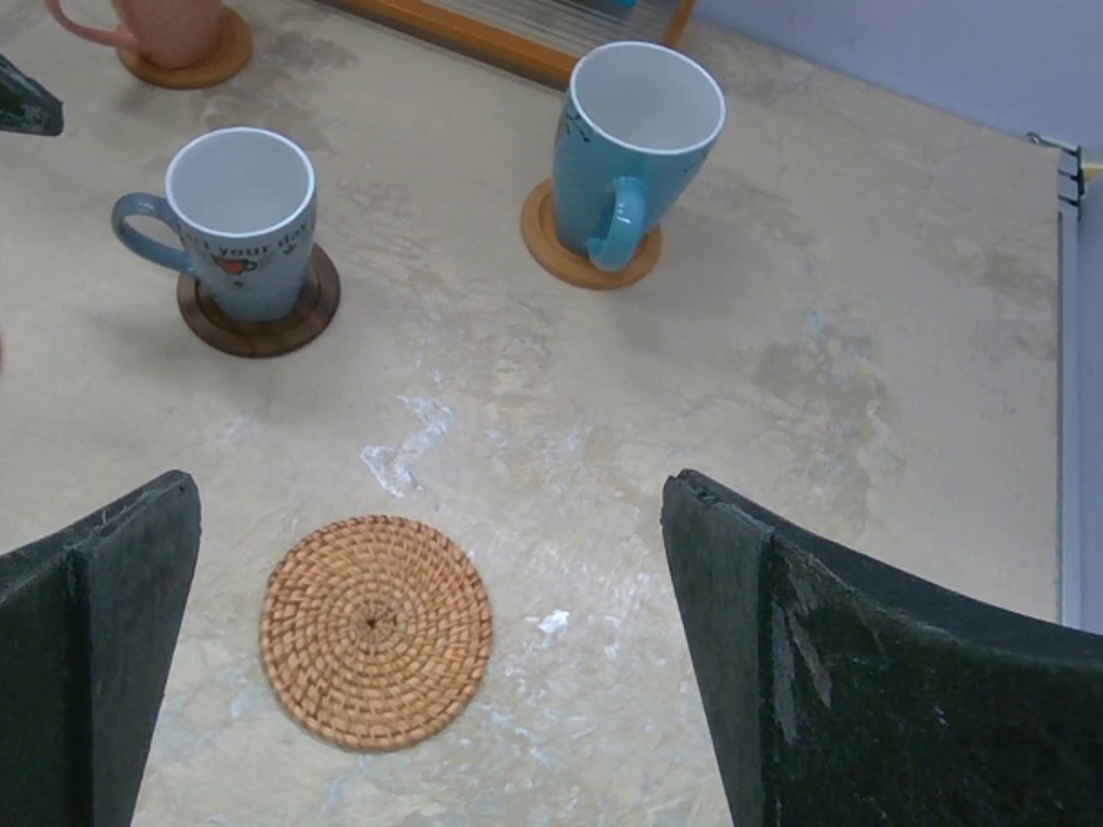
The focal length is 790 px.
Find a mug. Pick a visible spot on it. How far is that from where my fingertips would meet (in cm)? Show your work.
Where the fingertips would meet: at (430, 485), depth ≈ 15.0 cm
Mug: at (619, 111), depth ≈ 43.5 cm
Forward = object depth − fingertip depth = 43.5 − 15.0 = 28.5 cm
Right of the fingertips ≈ 10.1 cm
Down from the fingertips ≈ -17.8 cm
Straight-line distance = √(forward² + right² + down²) = √(28.5² + 10.1² + (-17.8)²) = 35.1 cm
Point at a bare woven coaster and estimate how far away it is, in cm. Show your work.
Location: (374, 622)
Edges: (375, 517), (375, 749)
Size in pixels = 749 − 517 = 232 px
Real size ≈ 10.5 cm
Distance = focal length × real size / size in pixels = 790 × 10.5 / 232 = 35.8 cm
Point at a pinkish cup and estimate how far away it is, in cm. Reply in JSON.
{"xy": [176, 46], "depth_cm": 49.9}
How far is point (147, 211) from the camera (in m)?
0.374
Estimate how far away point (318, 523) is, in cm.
38.9
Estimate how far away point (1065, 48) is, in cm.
56.0
